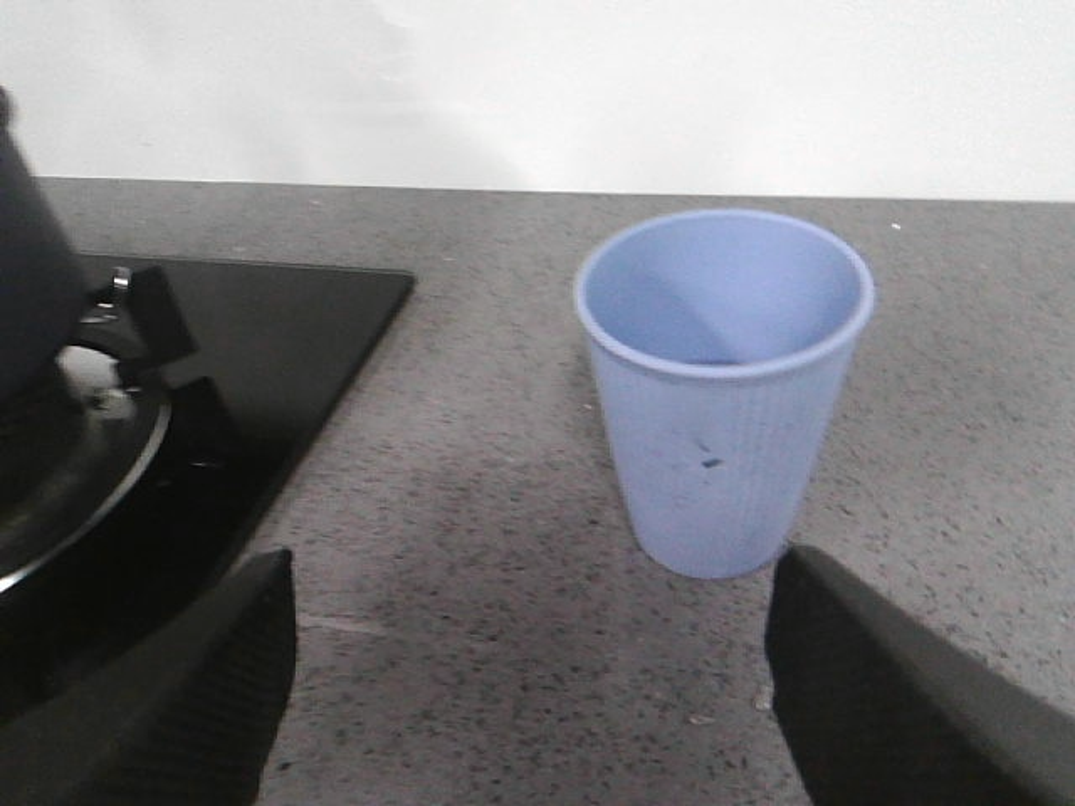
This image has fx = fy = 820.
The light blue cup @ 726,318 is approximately 0.071 metres in width.
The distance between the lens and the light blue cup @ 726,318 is 0.267 metres.
